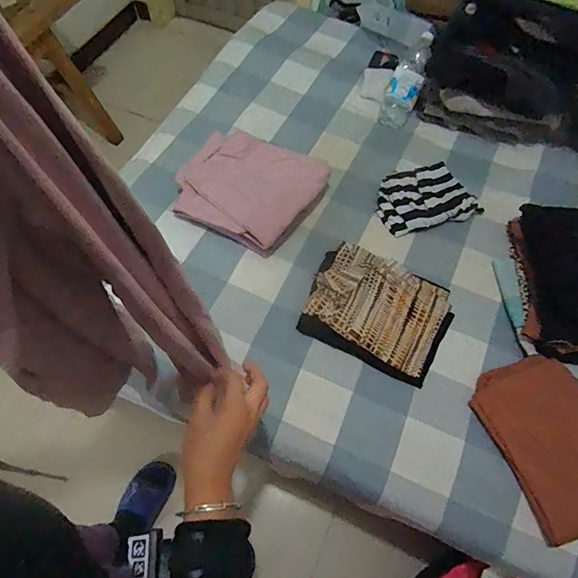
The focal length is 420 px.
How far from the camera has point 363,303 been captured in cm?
80.4

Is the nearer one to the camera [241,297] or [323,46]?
[241,297]

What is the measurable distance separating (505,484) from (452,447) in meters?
0.10

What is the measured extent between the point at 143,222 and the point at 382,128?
920 mm

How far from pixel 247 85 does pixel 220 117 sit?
0.13 meters

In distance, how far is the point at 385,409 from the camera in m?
0.75

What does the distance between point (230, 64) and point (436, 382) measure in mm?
972

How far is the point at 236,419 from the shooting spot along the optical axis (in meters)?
0.45

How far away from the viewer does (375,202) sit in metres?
0.94

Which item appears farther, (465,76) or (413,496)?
(465,76)

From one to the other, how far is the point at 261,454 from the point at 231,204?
1.593ft

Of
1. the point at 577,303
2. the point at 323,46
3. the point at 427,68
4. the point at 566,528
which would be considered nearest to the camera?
the point at 566,528

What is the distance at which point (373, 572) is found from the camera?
41.79 inches

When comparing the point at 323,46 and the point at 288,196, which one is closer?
the point at 288,196

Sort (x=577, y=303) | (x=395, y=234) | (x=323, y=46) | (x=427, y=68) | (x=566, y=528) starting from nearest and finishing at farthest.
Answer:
1. (x=566, y=528)
2. (x=577, y=303)
3. (x=395, y=234)
4. (x=427, y=68)
5. (x=323, y=46)

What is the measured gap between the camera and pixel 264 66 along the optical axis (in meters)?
1.14

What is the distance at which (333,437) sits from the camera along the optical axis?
73.8cm

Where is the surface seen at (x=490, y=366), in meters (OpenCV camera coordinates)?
(0.373, 0.144, 0.779)

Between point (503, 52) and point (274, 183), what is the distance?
568 mm

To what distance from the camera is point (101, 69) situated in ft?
6.47

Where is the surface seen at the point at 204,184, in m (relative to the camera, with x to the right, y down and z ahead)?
(-0.178, -0.221, 0.887)

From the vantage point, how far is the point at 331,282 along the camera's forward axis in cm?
82.5

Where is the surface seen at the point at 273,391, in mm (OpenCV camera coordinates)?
(-29, 187, 764)
